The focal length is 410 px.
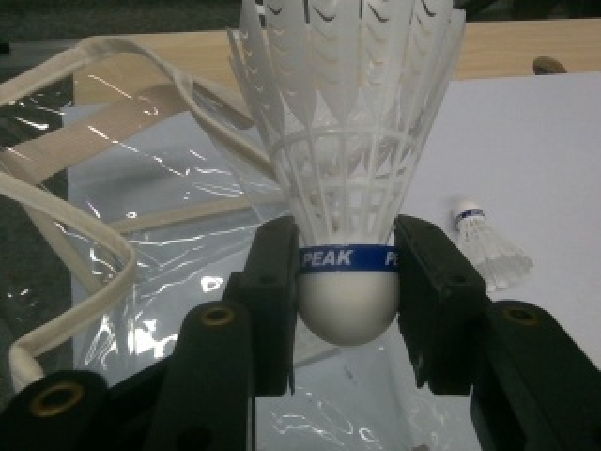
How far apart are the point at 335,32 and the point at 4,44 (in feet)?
4.379

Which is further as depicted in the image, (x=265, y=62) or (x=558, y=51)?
(x=558, y=51)

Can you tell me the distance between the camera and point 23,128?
257 millimetres

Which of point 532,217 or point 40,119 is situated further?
point 532,217

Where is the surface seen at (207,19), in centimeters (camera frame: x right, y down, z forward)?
(-28.6, -63.5, 124.9)

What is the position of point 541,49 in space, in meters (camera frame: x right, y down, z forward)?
(0.313, -0.228, 0.518)

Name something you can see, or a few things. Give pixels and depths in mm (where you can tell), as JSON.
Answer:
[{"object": "white shuttlecock", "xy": [350, 141], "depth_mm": 73}, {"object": "clear plastic bag", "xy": [96, 233]}]

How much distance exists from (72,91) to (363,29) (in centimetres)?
38.7

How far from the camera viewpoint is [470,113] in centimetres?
42.9

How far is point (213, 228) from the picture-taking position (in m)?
0.335

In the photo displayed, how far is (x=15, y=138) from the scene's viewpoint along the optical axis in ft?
0.826

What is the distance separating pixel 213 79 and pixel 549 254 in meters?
0.372

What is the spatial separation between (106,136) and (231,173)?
0.348 feet

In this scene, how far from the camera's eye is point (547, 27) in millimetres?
536

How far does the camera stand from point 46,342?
151 millimetres

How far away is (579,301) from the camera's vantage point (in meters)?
0.372

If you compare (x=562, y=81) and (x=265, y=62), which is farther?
(x=562, y=81)

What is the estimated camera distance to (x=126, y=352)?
0.294 metres
